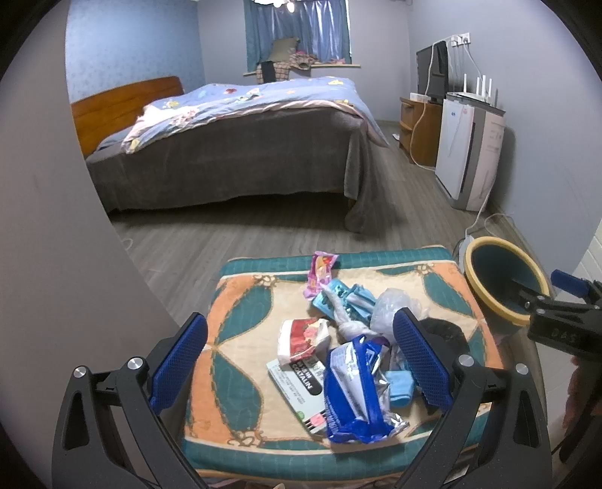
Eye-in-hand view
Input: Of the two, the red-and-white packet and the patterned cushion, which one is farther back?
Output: patterned cushion
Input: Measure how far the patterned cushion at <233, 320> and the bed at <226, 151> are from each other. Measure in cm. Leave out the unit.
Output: 76.4
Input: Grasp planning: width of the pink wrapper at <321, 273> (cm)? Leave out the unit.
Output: 4.4
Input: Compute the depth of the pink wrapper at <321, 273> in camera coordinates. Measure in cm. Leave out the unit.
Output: 43.1
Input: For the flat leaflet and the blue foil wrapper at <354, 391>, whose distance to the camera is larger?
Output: flat leaflet
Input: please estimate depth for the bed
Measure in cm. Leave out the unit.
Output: 88.6
